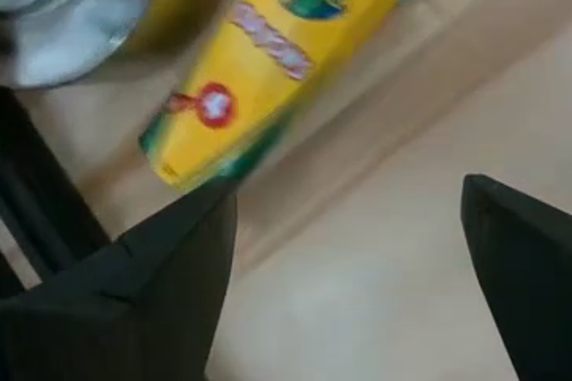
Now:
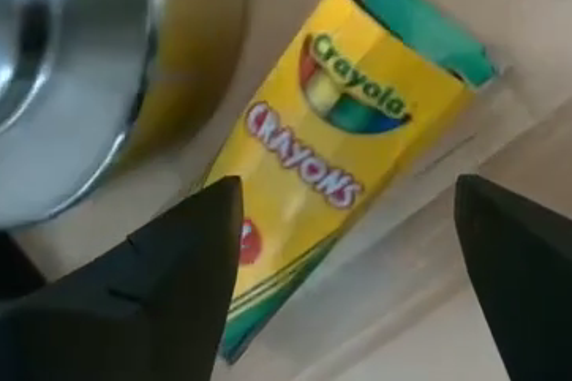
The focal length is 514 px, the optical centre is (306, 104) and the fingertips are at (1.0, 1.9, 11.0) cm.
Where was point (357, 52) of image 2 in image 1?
out of view
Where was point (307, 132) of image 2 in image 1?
[274, 18]
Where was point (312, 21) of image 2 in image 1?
out of view
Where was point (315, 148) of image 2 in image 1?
[280, 31]
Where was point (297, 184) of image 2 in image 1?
[265, 58]
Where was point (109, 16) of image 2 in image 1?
out of view
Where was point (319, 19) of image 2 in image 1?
out of view
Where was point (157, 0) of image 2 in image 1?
out of view
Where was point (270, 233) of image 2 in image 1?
[244, 100]
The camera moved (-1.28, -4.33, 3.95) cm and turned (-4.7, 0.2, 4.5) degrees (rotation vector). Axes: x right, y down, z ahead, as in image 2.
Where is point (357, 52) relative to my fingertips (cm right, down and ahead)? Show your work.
Same point in image 1: out of view, so can't triangulate
Depth ≈ 10.4 cm
Right of the camera = (x − centre x) × depth ÷ focal length = (357 − 306) × 10.4 ÷ 514 = 1.0 cm
Down from the camera = (y − centre y) × depth ÷ focal length = (52 − 104) × 10.4 ÷ 514 = -1.1 cm
Offset = (right, down, depth) − fingertips = (1.0, -1.1, 10.4) − (1.0, 1.9, 11.0) = (0.0, -3.0, -0.6) cm
Would closing now pinch that exact spot? no
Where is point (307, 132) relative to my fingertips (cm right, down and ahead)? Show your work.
Same point in image 1: (274, 18)
Lens distortion: small
Without the rotation = (274, 18) rotated by (4.7, -0.2, -4.5) degrees = (263, -23)
Parallax in y = -23 − 132 = -155 px
Pixels from centre = -23 − 104 = -127 px
Depth = (focal length × move down − pixels from centre × move ahead) ÷ parallax = (514 × (-4.33) − (-127) × 3.95) ÷ (-155) = (-2225.62 − (-501.65)) ÷ (-155) = -1723.97 ÷ (-155) = 11.1 cm
Right of the camera = (x − centre x) × depth ÷ focal length = (307 − 306) × 11.1 ÷ 514 = 0.0 cm
Down from the camera = (y − centre y) × depth ÷ focal length = (132 − 104) × 11.1 ÷ 514 = 0.6 cm
Offset = (right, down, depth) − fingertips = (0.0, 0.6, 11.1) − (1.0, 1.9, 11.0) = (-1.0, -1.3, 0.1) cm
Would closing now pinch that exact spot? maybe
